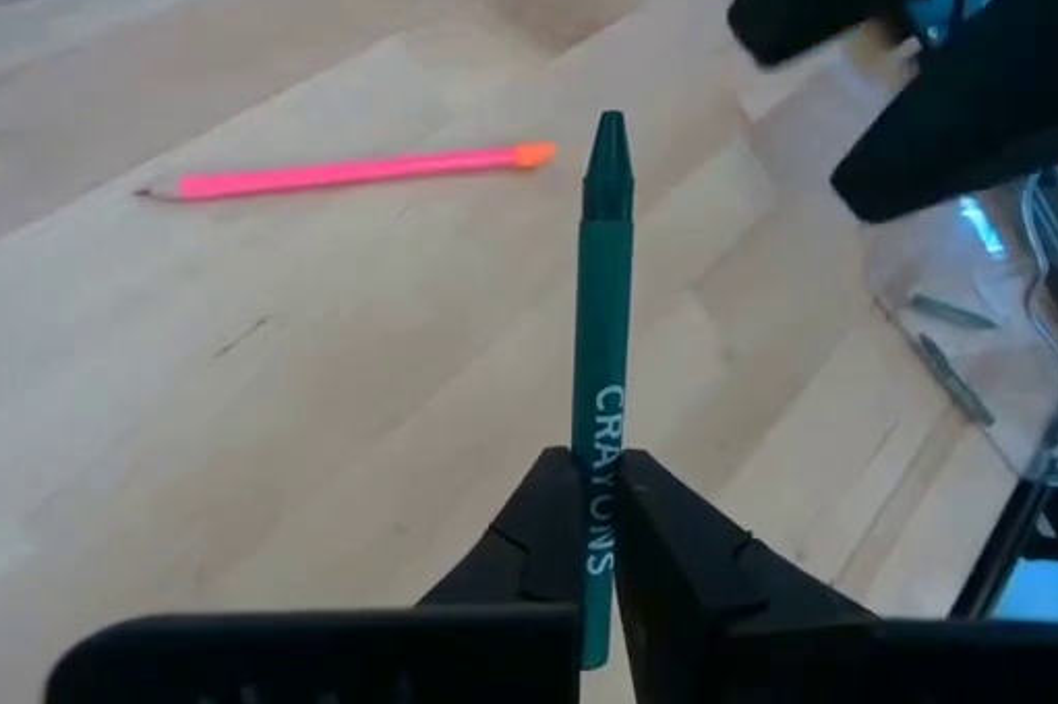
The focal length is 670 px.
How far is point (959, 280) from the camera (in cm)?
49.0
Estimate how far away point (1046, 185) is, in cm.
53.3
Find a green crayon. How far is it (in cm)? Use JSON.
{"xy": [609, 181], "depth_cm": 9.7}
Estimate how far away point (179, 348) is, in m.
0.258
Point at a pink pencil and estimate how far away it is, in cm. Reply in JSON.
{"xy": [199, 187], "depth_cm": 26.7}
